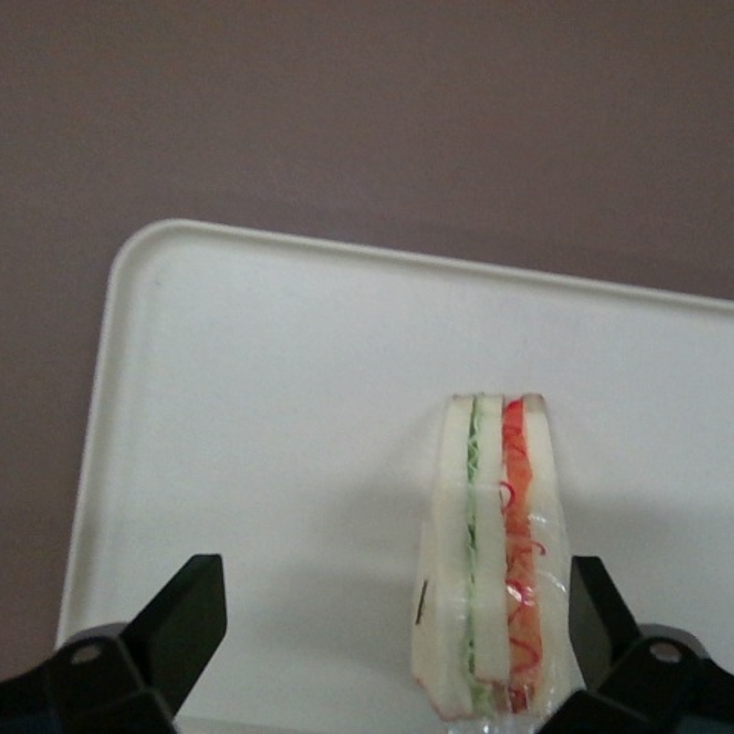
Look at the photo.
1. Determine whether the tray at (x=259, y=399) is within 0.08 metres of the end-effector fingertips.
no
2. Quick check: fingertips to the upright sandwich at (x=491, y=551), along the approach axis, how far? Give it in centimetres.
6 centimetres
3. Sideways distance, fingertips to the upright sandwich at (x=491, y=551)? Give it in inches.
right 1 inch
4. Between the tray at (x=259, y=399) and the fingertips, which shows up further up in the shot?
the tray at (x=259, y=399)
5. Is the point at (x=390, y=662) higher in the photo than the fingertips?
no
